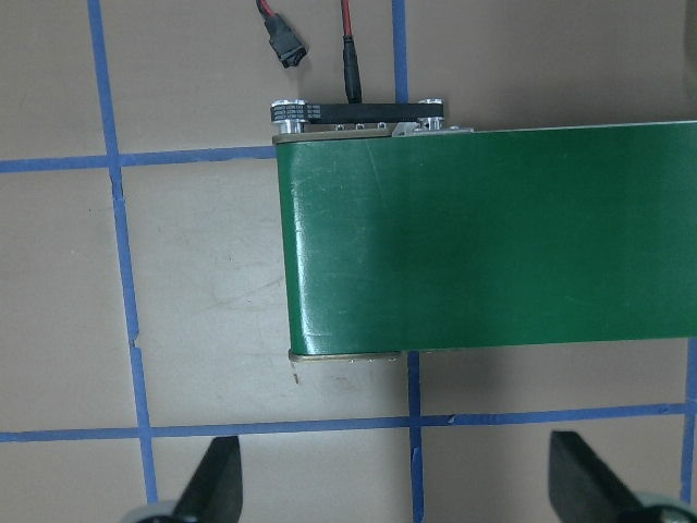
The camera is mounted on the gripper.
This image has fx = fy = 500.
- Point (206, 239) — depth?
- roughly 0.423 meters
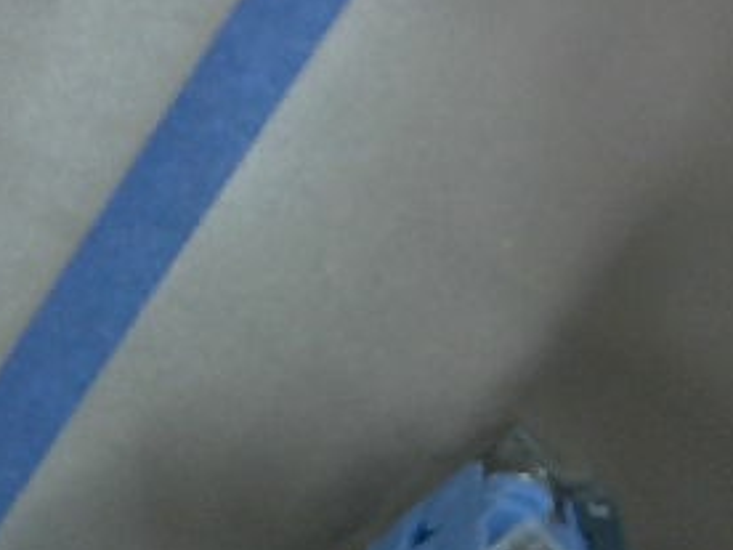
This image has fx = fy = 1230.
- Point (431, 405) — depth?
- roughly 0.147 meters
